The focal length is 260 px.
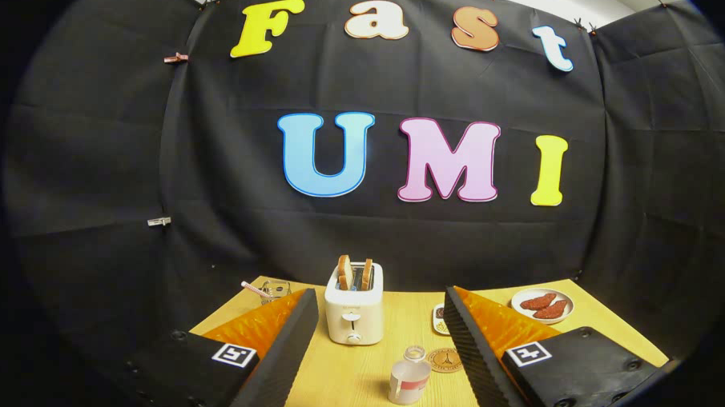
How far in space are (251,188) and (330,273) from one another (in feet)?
1.457

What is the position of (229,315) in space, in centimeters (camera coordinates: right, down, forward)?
(-41.4, 40.0, 66.4)

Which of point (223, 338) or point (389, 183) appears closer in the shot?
point (223, 338)

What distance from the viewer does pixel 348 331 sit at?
54.6 cm

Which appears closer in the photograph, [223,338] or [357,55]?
[223,338]

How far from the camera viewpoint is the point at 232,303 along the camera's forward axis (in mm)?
740

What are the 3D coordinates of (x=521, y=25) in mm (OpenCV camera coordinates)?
(647, -843, 690)

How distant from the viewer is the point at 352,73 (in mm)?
785

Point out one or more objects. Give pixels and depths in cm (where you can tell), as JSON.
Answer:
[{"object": "wooden table", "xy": [348, 398]}, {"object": "small white dish", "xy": [438, 320]}, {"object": "white toaster", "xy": [353, 314], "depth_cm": 53.1}, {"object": "glass cup", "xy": [274, 289]}, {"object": "small clear bottle", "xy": [409, 376]}, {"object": "round brown coaster", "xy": [444, 360], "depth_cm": 48.0}]

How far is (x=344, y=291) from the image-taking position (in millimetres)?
562

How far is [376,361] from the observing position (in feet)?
1.663

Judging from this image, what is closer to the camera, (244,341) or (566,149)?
(244,341)

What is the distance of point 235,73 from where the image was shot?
0.798 m

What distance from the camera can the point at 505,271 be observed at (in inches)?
34.64

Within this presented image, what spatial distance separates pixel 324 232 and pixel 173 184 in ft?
2.210

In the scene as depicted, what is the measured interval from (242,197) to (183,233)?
0.365m

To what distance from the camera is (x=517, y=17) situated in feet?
2.236

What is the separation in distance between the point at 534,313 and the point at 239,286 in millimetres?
1067
